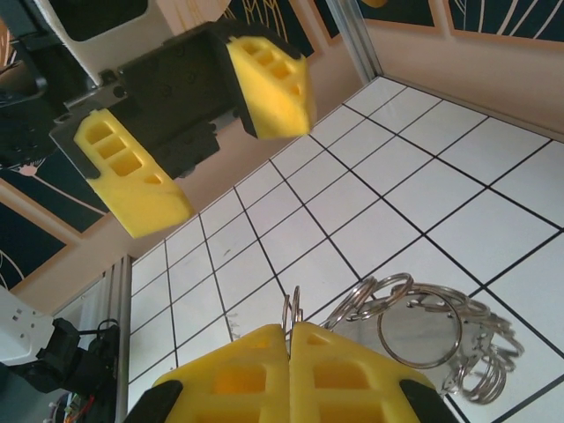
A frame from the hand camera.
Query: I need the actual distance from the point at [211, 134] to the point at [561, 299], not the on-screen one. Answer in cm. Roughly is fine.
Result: 35 centimeters
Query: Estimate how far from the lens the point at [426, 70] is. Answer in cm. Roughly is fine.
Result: 62 centimeters
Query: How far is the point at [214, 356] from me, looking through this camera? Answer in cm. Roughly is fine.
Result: 7 centimeters
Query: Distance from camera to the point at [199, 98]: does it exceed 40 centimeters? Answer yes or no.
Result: no
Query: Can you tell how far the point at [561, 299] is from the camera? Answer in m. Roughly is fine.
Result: 0.32 meters
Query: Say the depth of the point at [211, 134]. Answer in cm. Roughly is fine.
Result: 22 centimeters
